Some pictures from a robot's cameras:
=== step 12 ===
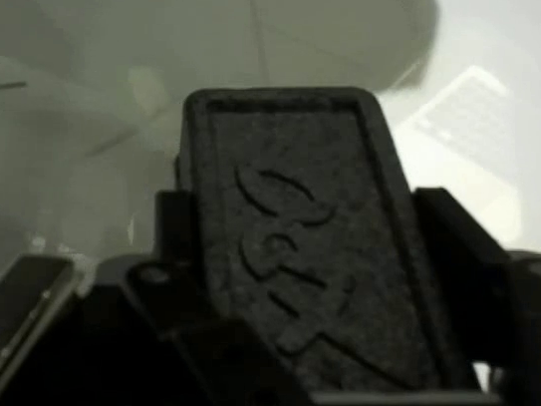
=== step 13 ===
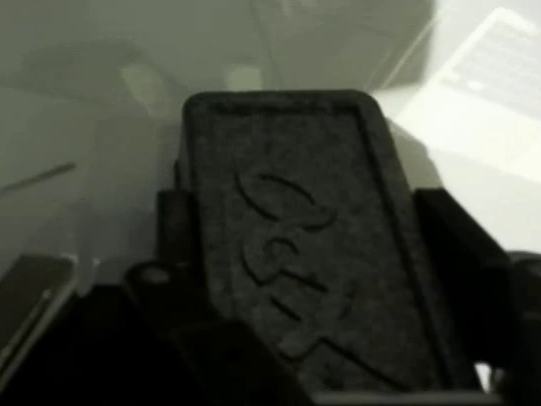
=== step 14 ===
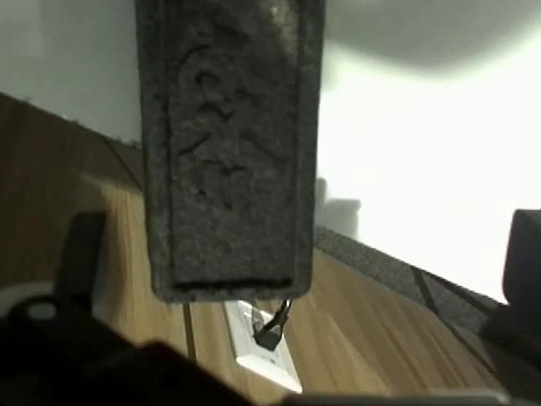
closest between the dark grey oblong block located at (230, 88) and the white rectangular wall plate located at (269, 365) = dark grey oblong block
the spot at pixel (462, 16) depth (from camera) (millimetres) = 232
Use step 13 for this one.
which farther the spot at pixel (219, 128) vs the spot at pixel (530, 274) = spot at pixel (219, 128)
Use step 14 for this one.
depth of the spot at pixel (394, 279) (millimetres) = 1313
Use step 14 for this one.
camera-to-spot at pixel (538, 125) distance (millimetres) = 250
